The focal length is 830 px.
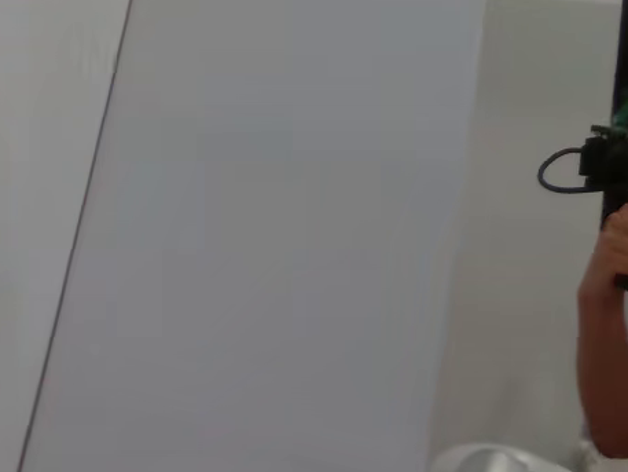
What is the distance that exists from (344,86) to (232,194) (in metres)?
0.149

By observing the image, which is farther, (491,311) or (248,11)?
(491,311)

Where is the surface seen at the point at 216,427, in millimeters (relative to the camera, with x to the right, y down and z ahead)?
(-91, 178, 777)

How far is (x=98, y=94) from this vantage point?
80.8 centimetres

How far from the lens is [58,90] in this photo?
2.400 ft

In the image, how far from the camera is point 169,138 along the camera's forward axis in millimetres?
808

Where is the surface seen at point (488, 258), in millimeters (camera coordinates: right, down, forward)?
(321, 41, 1560)

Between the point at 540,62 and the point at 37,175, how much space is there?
1143 mm

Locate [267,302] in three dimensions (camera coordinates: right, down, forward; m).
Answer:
(-0.044, 0.062, 0.789)

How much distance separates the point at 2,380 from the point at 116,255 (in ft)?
0.505

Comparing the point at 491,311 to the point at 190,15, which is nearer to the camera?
the point at 190,15

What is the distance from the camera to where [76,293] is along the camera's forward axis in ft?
2.607

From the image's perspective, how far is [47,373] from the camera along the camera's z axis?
2.578ft

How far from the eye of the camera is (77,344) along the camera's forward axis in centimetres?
78.9

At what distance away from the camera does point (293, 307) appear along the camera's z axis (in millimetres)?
788

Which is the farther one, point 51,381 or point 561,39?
point 561,39

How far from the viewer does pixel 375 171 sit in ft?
2.615

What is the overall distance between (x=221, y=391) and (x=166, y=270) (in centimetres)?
12.6

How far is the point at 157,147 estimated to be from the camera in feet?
2.649

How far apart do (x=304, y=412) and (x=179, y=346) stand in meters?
0.132

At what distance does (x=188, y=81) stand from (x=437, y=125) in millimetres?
244
